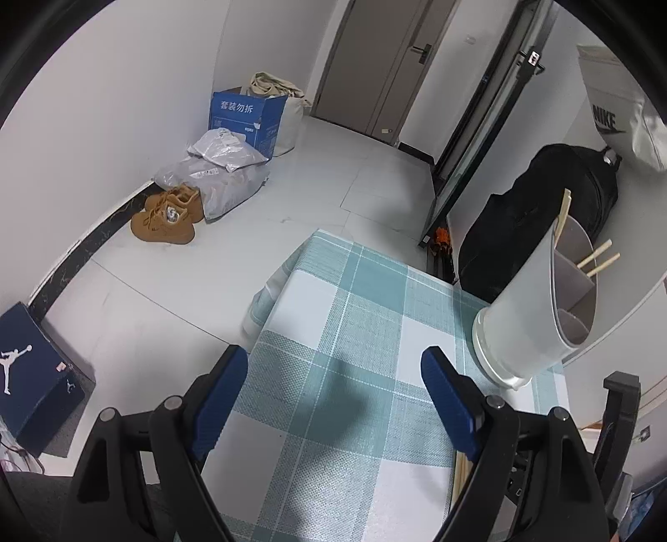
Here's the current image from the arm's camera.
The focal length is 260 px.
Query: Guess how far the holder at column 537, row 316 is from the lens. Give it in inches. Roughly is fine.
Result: roughly 7 in
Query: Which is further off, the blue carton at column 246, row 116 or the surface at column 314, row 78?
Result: the surface at column 314, row 78
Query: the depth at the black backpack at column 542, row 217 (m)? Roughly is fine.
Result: roughly 0.35 m
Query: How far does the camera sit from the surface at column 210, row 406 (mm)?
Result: roughly 71 mm
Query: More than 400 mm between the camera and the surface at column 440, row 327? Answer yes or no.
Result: no
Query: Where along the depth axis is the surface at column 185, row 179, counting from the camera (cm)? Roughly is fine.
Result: roughly 79 cm
